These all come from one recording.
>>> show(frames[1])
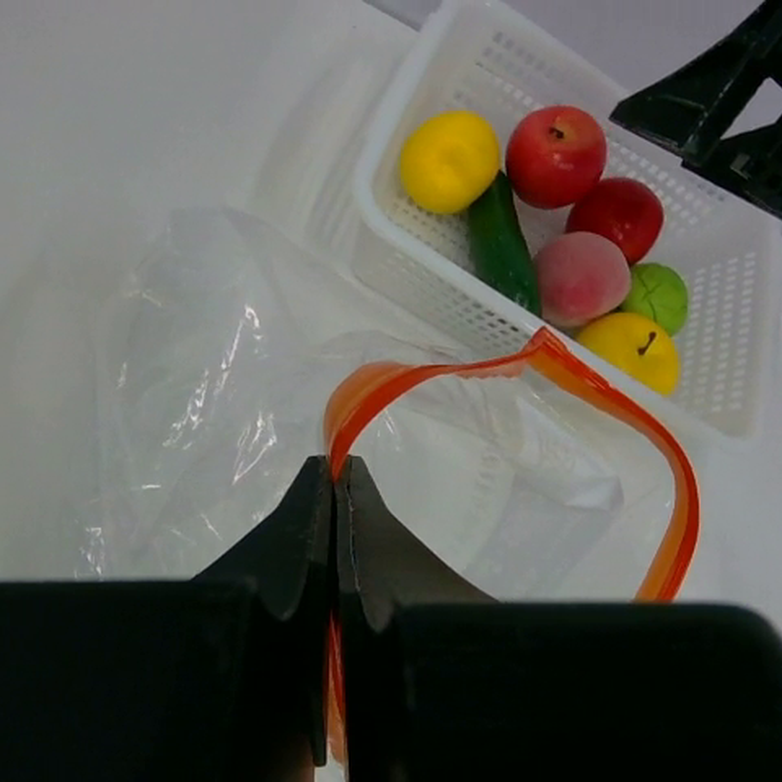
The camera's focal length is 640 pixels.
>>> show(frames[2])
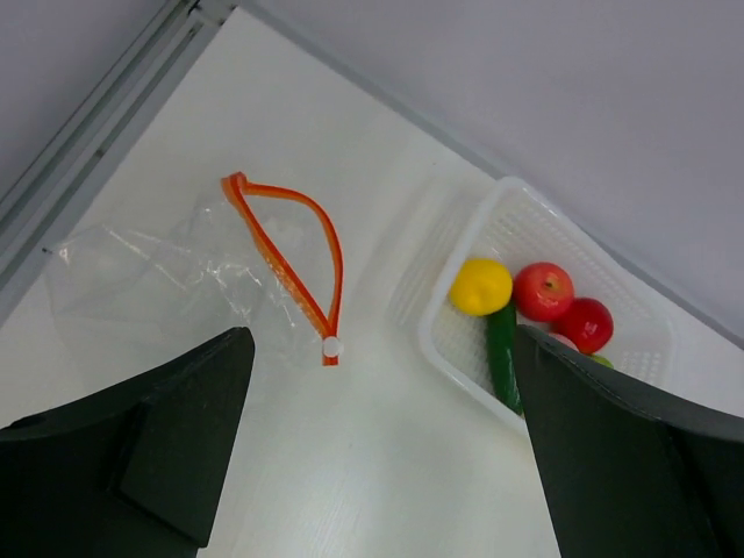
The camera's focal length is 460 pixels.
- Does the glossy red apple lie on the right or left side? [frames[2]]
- Right
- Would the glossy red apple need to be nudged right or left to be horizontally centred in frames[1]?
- Left
